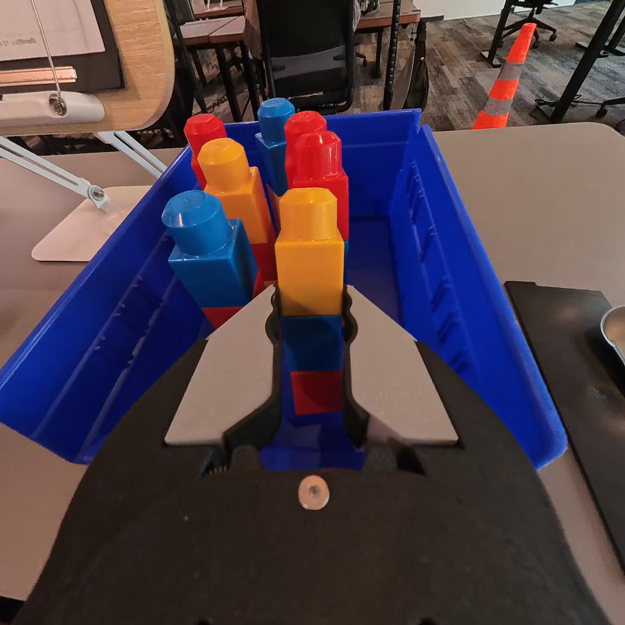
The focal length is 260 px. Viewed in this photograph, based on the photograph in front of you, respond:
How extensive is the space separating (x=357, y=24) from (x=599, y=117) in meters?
1.996

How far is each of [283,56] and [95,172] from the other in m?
1.432

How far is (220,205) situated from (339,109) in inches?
74.74

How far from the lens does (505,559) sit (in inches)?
1.65

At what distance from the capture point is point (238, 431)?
65 millimetres

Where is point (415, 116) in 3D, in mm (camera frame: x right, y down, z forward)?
(94, -178, 239)

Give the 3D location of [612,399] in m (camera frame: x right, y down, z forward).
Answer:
(0.199, 0.058, 0.174)

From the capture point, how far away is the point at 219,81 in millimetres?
3352

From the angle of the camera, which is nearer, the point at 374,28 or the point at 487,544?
the point at 487,544

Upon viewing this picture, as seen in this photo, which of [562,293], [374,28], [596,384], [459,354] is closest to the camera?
[459,354]

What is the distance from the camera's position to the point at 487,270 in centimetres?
12.0

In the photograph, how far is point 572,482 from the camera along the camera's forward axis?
15.3 cm

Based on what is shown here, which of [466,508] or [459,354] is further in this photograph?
[459,354]

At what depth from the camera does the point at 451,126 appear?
2158mm

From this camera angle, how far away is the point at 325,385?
160mm

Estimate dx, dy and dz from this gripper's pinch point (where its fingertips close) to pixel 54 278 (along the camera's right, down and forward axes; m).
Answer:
(-0.301, -0.025, 0.153)

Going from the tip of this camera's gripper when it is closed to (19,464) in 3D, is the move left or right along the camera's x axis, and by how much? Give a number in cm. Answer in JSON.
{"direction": "left", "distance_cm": 21.0}

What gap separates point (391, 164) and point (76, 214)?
43.7 centimetres

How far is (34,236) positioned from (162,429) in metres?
0.478

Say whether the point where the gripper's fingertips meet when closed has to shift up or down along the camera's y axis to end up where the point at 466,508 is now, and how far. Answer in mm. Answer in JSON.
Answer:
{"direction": "down", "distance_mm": 50}

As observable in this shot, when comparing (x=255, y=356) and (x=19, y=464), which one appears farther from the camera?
(x=19, y=464)

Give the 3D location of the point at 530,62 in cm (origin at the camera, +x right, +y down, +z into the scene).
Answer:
(239.2, -273.5, 287.4)

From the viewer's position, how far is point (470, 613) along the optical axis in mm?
37

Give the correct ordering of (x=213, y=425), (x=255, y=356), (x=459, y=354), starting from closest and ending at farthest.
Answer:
(x=213, y=425)
(x=255, y=356)
(x=459, y=354)

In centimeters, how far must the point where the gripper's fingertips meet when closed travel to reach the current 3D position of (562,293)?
22.9

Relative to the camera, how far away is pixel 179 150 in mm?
489

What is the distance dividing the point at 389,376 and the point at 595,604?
51 mm
